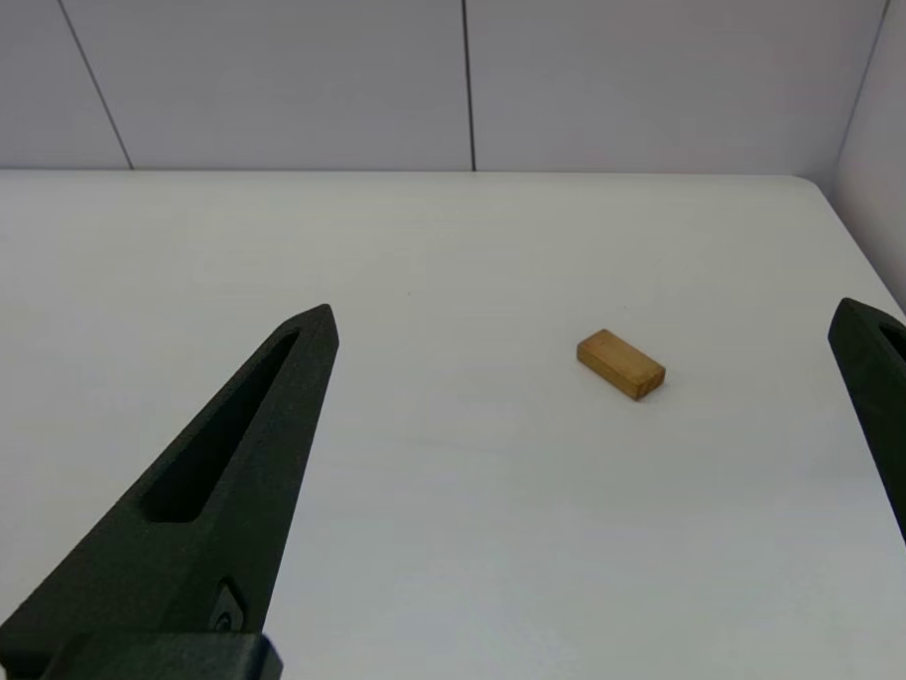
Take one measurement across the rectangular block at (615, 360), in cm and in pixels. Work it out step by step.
True span ≈ 6.2 cm
Opposite edges: (585, 340), (656, 388)
Apparent span = √((656 − 585)² + (388 − 340)²) = 86 px
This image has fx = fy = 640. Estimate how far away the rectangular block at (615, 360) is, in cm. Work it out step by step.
Distance = focal length × true span ÷ apparent span = 640 × 6.2 ÷ 86 = 46.1 cm
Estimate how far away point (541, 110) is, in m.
0.657
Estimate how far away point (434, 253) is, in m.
0.575
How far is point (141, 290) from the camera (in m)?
0.534
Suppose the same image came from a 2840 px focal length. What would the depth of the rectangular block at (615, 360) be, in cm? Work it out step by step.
Distance = focal length × true span ÷ apparent span = 2840 × 6.2 ÷ 86 = 204.7 cm
